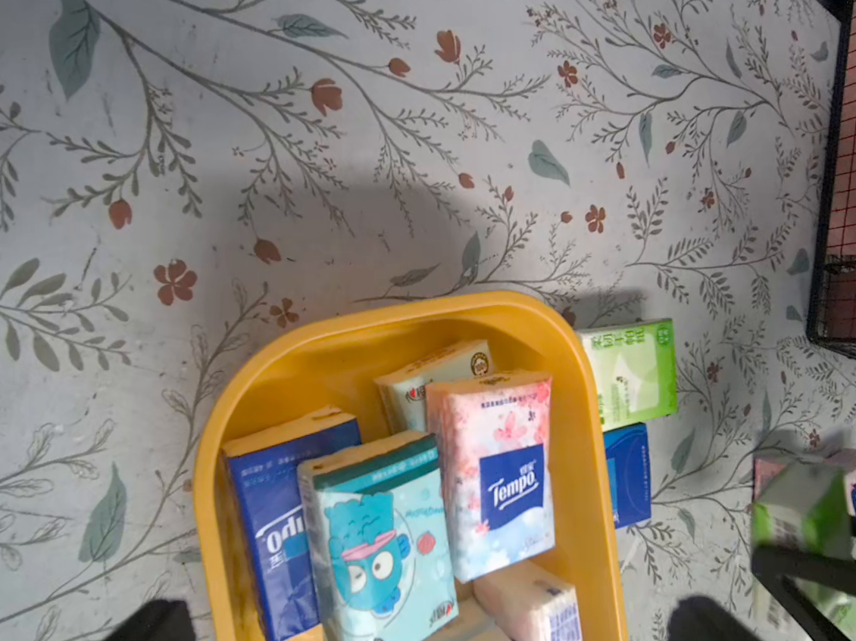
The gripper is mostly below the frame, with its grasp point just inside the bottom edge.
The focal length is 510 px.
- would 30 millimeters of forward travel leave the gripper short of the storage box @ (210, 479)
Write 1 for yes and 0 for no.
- 1
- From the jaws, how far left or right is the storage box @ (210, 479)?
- Left by 0.063 meters.
